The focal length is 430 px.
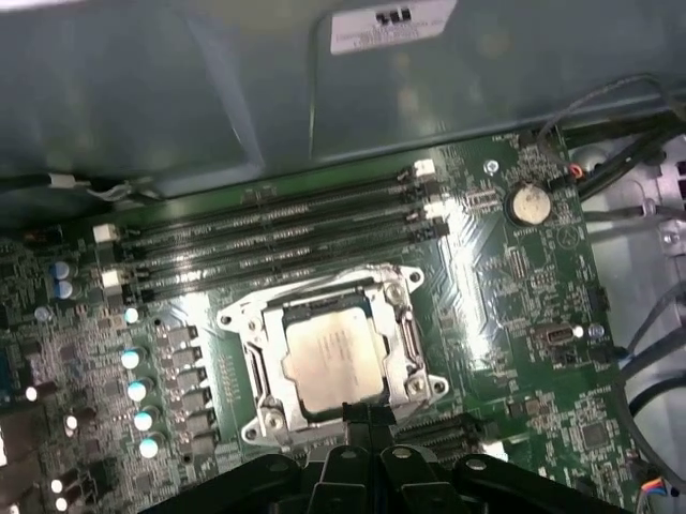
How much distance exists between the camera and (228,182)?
0.685 feet

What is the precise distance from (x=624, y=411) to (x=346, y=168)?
0.611 feet

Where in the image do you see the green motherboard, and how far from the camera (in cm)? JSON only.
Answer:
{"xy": [513, 290], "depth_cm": 21.9}

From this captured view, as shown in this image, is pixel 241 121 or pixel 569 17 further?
pixel 241 121

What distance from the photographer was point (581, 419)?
0.219 metres

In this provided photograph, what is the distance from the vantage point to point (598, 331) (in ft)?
0.720

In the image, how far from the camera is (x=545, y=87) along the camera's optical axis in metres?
0.174

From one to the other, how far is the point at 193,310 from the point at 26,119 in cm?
11.0

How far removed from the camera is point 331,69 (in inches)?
4.76

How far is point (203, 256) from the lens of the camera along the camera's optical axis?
20.6cm

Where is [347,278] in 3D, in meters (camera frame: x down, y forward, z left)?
(0.008, 0.209, -0.002)

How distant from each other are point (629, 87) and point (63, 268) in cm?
27.7

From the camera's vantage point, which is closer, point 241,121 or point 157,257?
point 241,121

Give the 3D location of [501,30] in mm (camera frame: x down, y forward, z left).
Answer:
(-66, 119, -45)

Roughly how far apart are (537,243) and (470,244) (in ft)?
0.121

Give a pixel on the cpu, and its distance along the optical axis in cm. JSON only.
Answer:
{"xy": [331, 361], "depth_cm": 20.1}

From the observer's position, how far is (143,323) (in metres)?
0.204

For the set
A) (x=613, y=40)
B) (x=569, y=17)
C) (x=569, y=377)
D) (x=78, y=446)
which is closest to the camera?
(x=569, y=17)

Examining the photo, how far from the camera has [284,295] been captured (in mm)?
207
